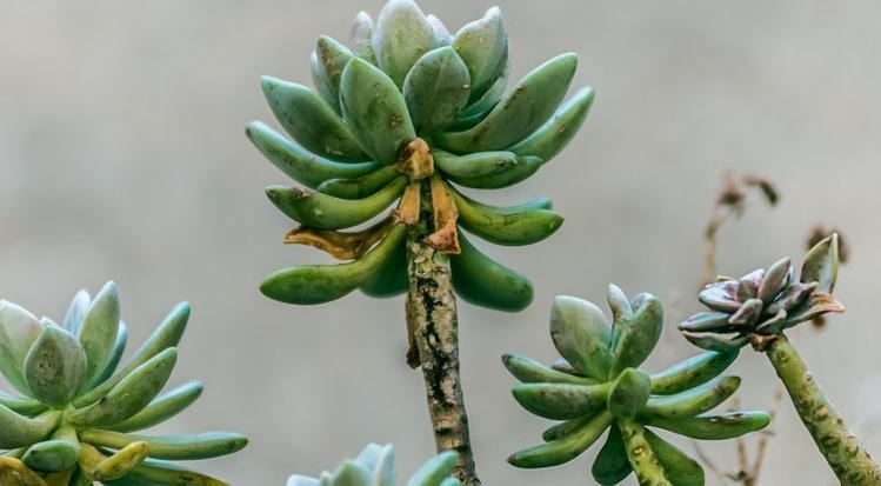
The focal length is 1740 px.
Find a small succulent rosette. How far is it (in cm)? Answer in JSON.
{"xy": [766, 301], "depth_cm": 48.1}
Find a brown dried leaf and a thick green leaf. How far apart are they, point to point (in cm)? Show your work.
Brown dried leaf: pixel (341, 239), depth: about 53.6 cm
Thick green leaf: pixel (375, 111), depth: about 50.5 cm
Difference in the image plane: about 3.9 cm
Depth difference = 53.6 - 50.5 = 3.1 cm
Straight-line distance = sqrt(difference in the image plane^2 + depth difference^2) = sqrt(3.9^2 + 3.1^2) = 5.0 cm
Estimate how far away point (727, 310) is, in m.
0.480
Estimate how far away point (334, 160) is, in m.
0.542
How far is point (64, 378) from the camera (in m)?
0.502
